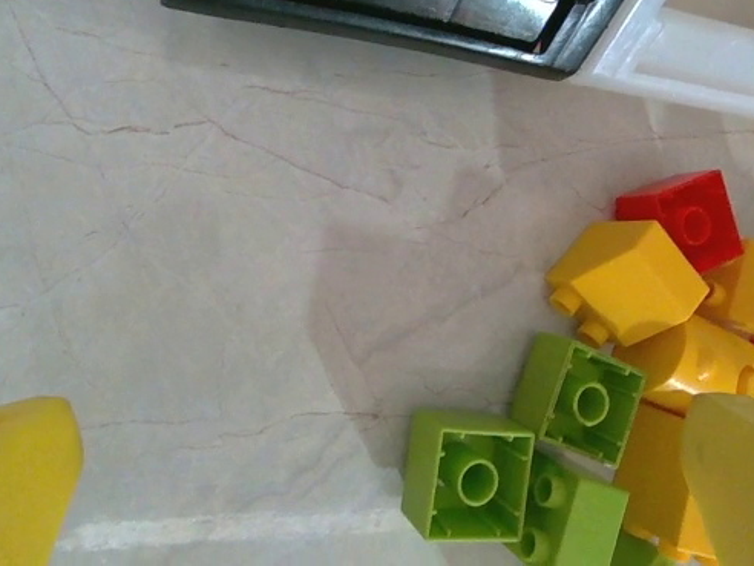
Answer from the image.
The arm nudges the yellow brick seen at (x=622, y=278) directly toward the lime green lego seen at (x=466, y=474). In which image direction does the yellow brick seen at (x=622, y=278) move, left or right? left
Of the two ends of the x-interval covering the lime green lego seen at (x=466, y=474) and the yellow brick seen at (x=622, y=278), which, left or right, is set by the yellow brick seen at (x=622, y=278)? right
If the image were displayed upside down on a monitor, which of the lime green lego seen at (x=466, y=474) or the yellow brick seen at (x=622, y=278) would a viewer see further down the screen? the yellow brick
